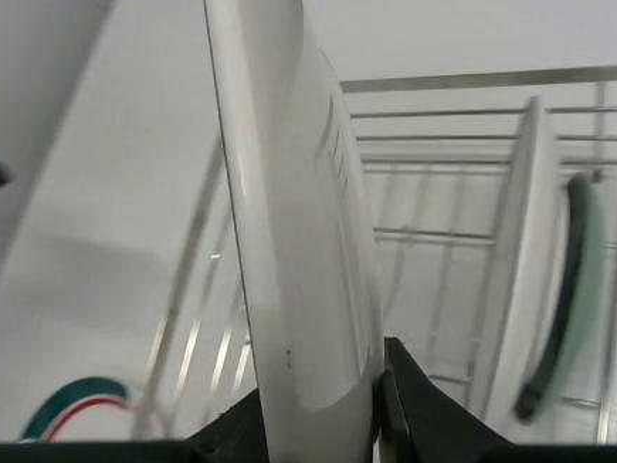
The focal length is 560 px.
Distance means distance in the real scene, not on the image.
Say how far the spot at pixel <179, 128> is from the spot at pixel <583, 425>. Answer in a sentence.
Answer: Going straight from the spot at pixel <179, 128> to the spot at pixel <583, 425> covers 0.502 meters.
Along the viewing direction, how far away is the spot at pixel <179, 128>? Answer in a sentence.
Answer: The spot at pixel <179, 128> sits 0.644 meters from the camera.
I want to know how far the spot at pixel <199, 411> is from the camera. Answer in a sentence.
Answer: The spot at pixel <199, 411> has a depth from the camera of 0.499 meters.
Could you check if the spot at pixel <131, 398> is closer to the camera than 0.3 meters? True or false?
Answer: false
What's the distance to the spot at pixel <583, 425> from the camera position? Answer in a sentence.
Answer: The distance from the camera to the spot at pixel <583, 425> is 0.349 meters.
How much is the distance from the spot at pixel <143, 85> to the spot at pixel <131, 398>? Answer in a sentence.
Answer: The distance of the spot at pixel <143, 85> from the spot at pixel <131, 398> is about 0.375 meters.
which of the spot at pixel <143, 85> and the spot at pixel <595, 73> does the camera see from farther away
Answer in a sentence.
Answer: For the spot at pixel <143, 85> versus the spot at pixel <595, 73>, the deeper object is the spot at pixel <143, 85>.
What's the camera's distance to the spot at pixel <467, 0>? Answer in a sentence.
Answer: Along the camera's viewing axis, the spot at pixel <467, 0> is 0.522 meters out.
